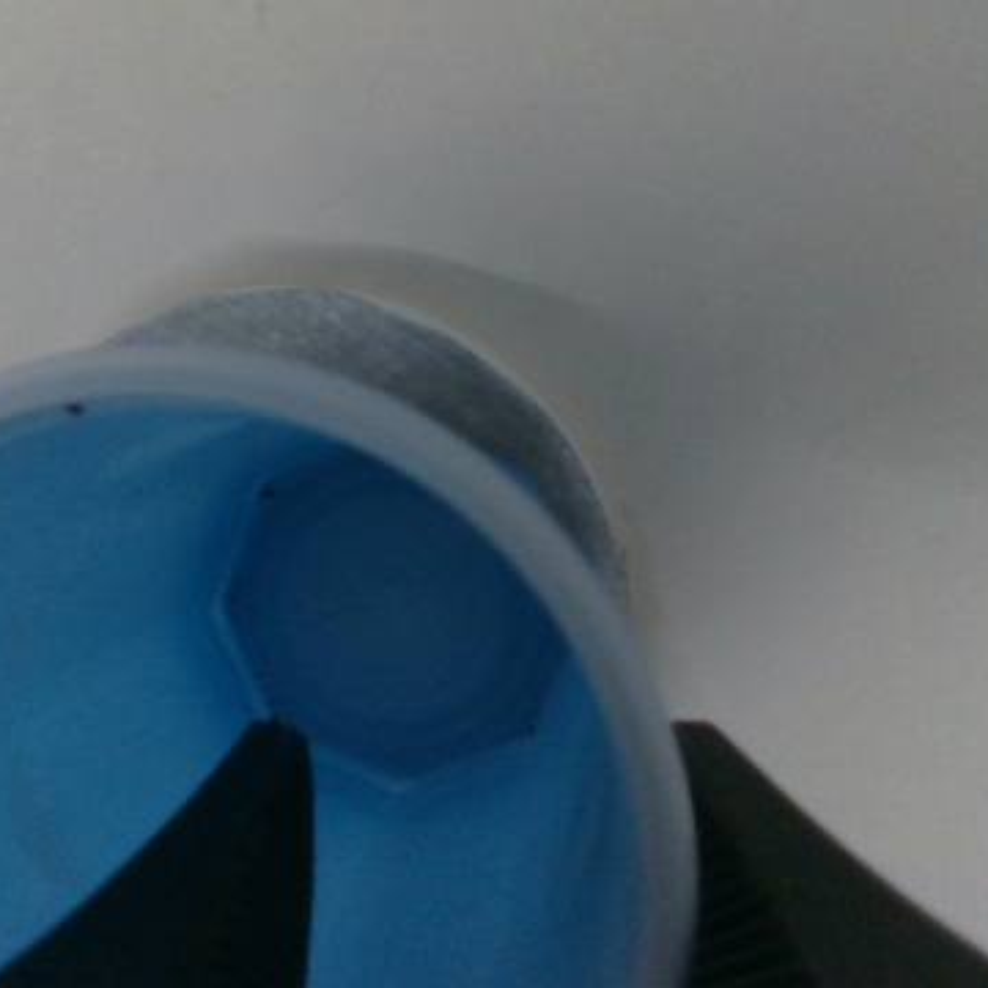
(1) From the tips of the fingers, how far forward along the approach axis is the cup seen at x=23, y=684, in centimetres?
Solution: ~2.0 centimetres
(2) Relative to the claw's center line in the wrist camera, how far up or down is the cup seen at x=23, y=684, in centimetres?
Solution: up: 0.5 centimetres
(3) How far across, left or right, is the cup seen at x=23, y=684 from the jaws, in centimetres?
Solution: left: 4.8 centimetres
